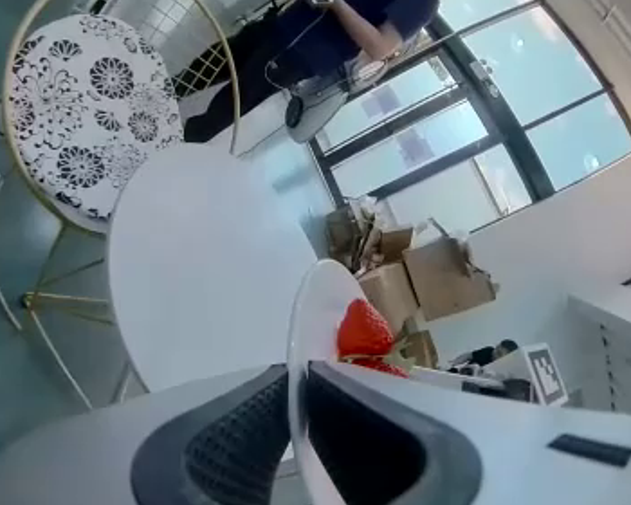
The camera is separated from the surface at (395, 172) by 3.65 m.
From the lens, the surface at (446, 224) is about 3.44 m away.
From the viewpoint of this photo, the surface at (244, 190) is 0.47 m away.
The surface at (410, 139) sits 3.55 m from the camera.
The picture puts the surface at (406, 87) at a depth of 3.50 m.
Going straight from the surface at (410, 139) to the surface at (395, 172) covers 0.51 m.
